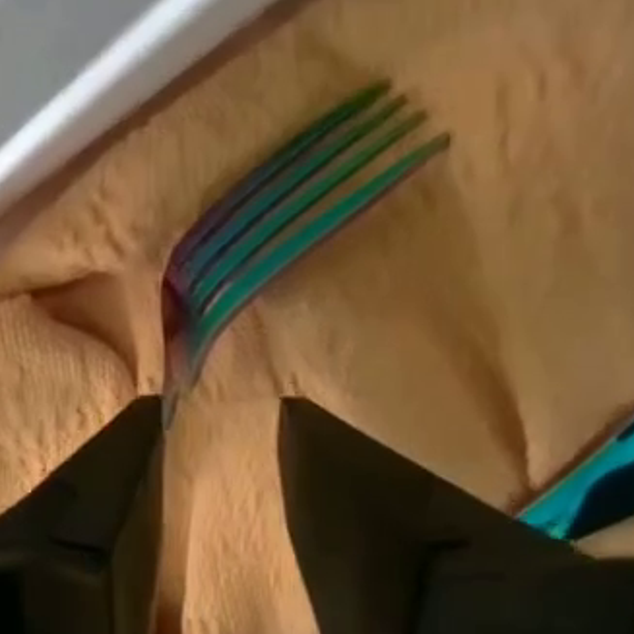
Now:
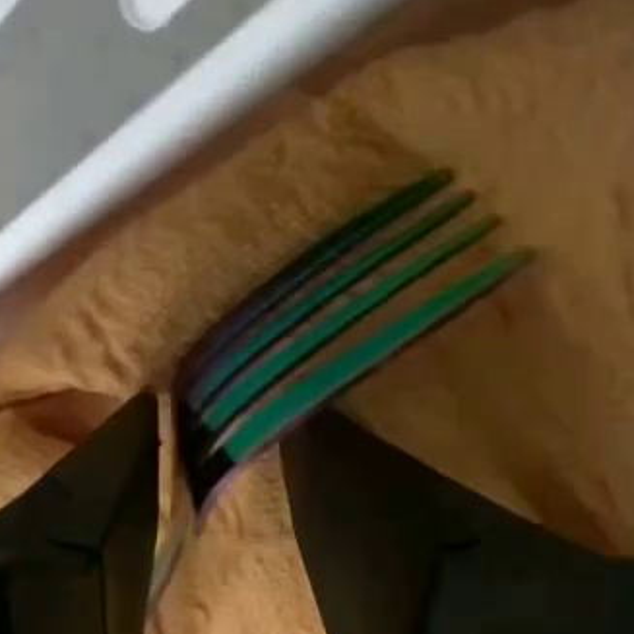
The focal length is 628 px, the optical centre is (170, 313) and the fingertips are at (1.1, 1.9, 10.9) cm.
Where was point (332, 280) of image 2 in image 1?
[299, 169]
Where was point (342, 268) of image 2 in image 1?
[306, 160]
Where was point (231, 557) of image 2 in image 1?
[214, 421]
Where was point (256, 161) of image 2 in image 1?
[238, 72]
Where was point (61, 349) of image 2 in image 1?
[71, 233]
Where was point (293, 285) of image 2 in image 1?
[270, 173]
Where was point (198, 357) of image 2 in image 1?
[188, 241]
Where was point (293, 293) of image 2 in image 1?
[270, 179]
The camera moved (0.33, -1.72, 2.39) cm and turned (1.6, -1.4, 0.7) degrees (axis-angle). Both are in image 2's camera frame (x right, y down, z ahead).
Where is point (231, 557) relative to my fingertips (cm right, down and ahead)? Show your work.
Same point in image 1: (214, 421)
Lens distortion: small
Corrected for the turn = (214, 421) rotated by (-1.6, 1.4, -0.7) degrees = (231, 439)
Parallax in y = 439 - 557 = -118 px
Pixels from centre = 439 - 313 = 126 px
Depth = (focal length * move down - pixels from centre * move ahead) / parallax = (628 * (-1.72) - 126 * 2.39) / (-118) = (-1080.16 - 301.14) / (-118) = -1381.3 / (-118) = 11.7 cm
Right of the camera = (x - centre x) * depth / focal length = (231 - 170) * 11.7 / 628 = 1.1 cm
Down from the camera = (y - centre y) * depth / focal length = (557 - 313) * 11.7 / 628 = 4.5 cm
Offset = (right, down, depth) - fingertips = (1.1, 4.5, 11.7) - (1.1, 1.9, 10.9) = (0.0, 2.6, 0.8) cm
Is that point where the fingertips would close? no
